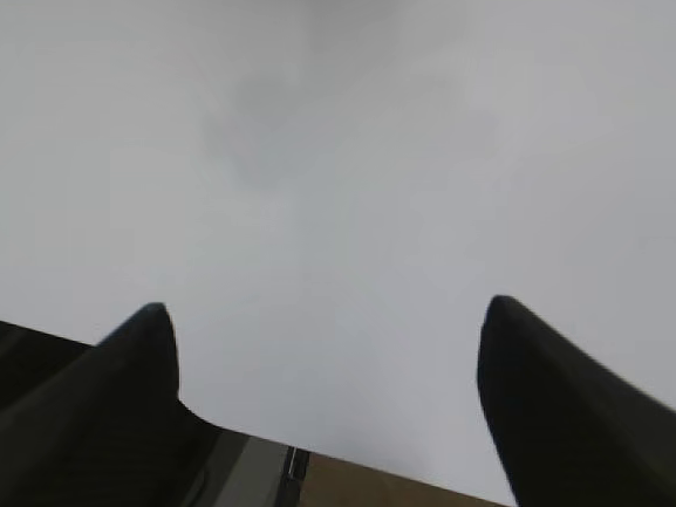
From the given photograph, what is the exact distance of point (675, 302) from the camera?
30.2 cm

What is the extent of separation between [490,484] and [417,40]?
236 millimetres

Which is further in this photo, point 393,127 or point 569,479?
point 393,127

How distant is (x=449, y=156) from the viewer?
11.60 inches

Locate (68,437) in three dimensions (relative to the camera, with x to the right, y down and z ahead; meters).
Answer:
(-0.034, 0.023, 0.075)

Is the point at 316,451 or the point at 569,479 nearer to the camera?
the point at 569,479

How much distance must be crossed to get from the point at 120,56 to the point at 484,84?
18.6cm

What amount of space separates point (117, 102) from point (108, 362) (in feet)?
0.772

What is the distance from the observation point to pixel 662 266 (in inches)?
11.80

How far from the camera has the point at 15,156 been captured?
300 millimetres

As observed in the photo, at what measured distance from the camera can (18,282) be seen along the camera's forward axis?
309 mm

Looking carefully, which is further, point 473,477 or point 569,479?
point 473,477

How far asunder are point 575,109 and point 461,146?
2.37 inches

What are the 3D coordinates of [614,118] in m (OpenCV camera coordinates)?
(0.140, -0.068, 0.290)

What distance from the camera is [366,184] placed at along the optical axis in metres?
0.298

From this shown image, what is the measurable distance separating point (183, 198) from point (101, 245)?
0.050m

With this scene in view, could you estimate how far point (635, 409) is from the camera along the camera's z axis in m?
0.079

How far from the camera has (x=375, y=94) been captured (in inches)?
11.45

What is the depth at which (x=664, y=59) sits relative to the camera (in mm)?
286

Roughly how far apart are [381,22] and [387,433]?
215 millimetres

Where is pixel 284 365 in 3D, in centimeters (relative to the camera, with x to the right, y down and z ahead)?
(-2.9, 6.0, 31.2)
